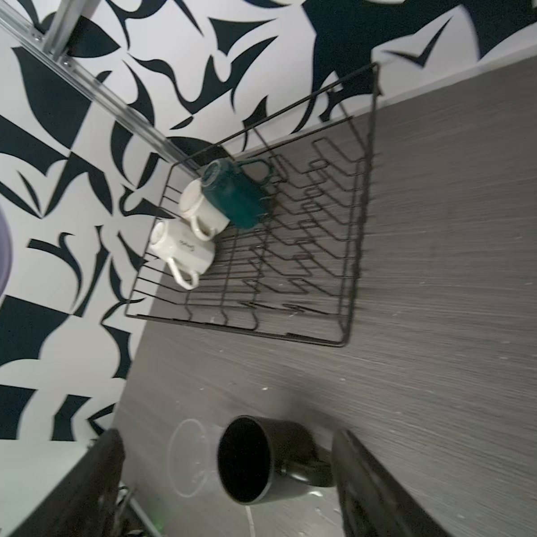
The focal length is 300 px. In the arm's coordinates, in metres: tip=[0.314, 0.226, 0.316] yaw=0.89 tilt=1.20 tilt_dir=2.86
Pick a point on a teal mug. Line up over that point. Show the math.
Teal mug: pixel (235, 200)
Where the gripper would land: (469, 470)
Offset right in the picture ≈ -0.179 m
Offset up in the picture ≈ 0.353 m
Picture right, in the arm's axes = (cos(yaw), sin(yaw)) = (cos(0.89), sin(0.89)) = (0.629, 0.777)
Picture up, in the arm's axes = (-sin(yaw), cos(yaw)) = (-0.777, 0.629)
Move = offset right · picture right + offset up · picture up = -0.179 · (0.629, 0.777) + 0.353 · (-0.777, 0.629) = (-0.387, 0.083) m
Target = tip + move = (0.314, 0.226) + (-0.387, 0.083) = (-0.073, 0.309) m
Length of the move = √((-0.387)² + 0.083²) = 0.396 m
Already lined up (within 0.02 m)? 0.396 ≥ 0.02, so no
